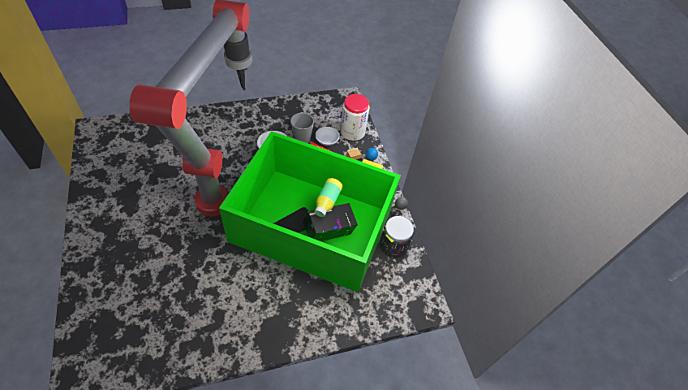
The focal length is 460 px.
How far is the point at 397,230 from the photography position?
4.144 feet

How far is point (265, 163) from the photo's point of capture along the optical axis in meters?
1.36

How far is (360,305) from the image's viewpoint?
4.055 feet

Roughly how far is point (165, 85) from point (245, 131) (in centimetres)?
65.0

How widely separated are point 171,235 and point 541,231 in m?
1.07

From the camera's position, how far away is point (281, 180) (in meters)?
1.46

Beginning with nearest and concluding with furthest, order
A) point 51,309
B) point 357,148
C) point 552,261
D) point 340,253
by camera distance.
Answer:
point 340,253, point 552,261, point 357,148, point 51,309

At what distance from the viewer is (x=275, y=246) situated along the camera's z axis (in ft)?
4.03

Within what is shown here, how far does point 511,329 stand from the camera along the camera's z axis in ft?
5.23

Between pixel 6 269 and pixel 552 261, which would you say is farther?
pixel 6 269

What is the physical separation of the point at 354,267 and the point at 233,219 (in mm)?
340

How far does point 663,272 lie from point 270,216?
2.10 m

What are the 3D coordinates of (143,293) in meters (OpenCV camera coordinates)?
(-0.525, 0.258, 1.205)

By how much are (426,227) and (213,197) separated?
1174 millimetres

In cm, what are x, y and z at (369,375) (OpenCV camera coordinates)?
(10.7, 75.4, 192.3)

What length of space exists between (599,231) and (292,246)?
76.1 centimetres

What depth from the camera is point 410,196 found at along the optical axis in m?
2.33

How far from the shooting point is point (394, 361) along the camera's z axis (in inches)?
77.36

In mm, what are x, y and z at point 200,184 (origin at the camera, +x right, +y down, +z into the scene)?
(-396, -28, 1272)

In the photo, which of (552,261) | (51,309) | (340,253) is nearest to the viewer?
(340,253)

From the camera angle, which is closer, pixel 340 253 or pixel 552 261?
pixel 340 253

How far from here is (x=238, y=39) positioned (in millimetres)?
1338

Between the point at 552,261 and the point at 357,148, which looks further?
the point at 357,148
